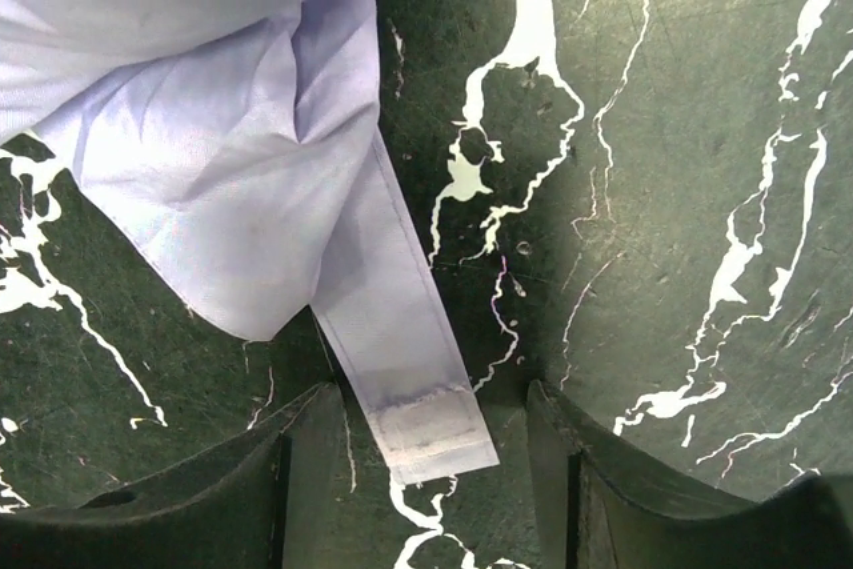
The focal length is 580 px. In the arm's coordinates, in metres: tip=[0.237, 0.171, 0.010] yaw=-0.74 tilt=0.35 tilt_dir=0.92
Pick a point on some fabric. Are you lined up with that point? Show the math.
Fabric: pixel (199, 100)
Where the gripper would land: (430, 390)
Gap right in the image ~ -0.035 m
Gap up in the image ~ 0.075 m
Image right, in the arm's axes = (cos(yaw), sin(yaw)) = (cos(-0.74), sin(-0.74)) = (0.738, -0.674)
Image up, in the arm's axes = (-sin(yaw), cos(yaw)) = (0.674, 0.738)
Move = gap right * image right + gap up * image up = -0.035 * (0.738, -0.674) + 0.075 * (0.674, 0.738) = (0.025, 0.079) m
Target = tip + move = (0.237, 0.171) + (0.025, 0.079) = (0.262, 0.250) m
Distance to move = sqrt(0.025**2 + 0.079**2) = 0.083 m
Lined up (within 0.02 m)? 0.083 >= 0.02, so no
